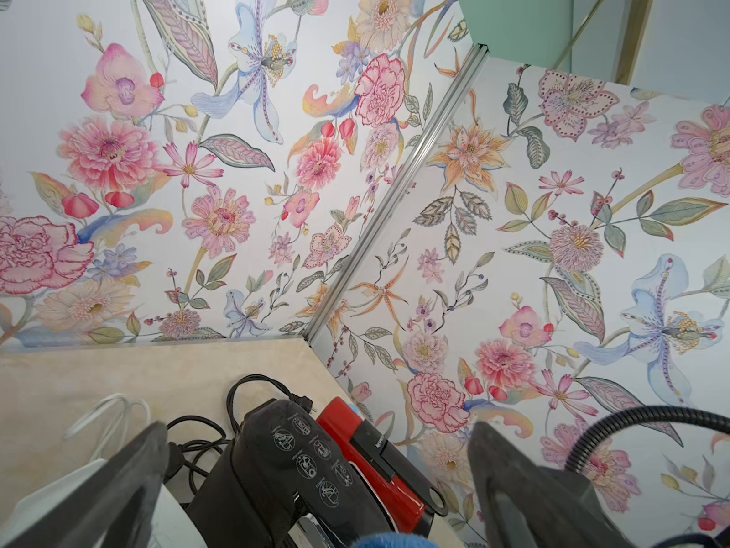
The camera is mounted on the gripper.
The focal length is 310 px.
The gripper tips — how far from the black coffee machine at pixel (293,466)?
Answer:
I estimate 24.1 cm.
